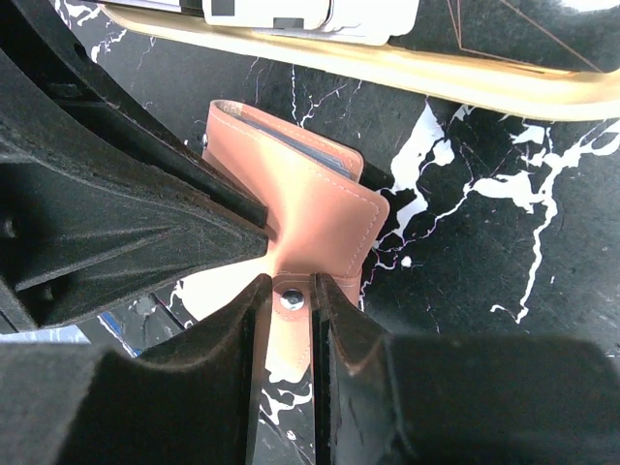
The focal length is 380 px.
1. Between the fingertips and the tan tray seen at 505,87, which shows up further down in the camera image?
the fingertips
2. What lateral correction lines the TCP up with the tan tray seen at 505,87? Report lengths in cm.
right 5.1 cm
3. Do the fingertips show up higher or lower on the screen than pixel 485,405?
higher
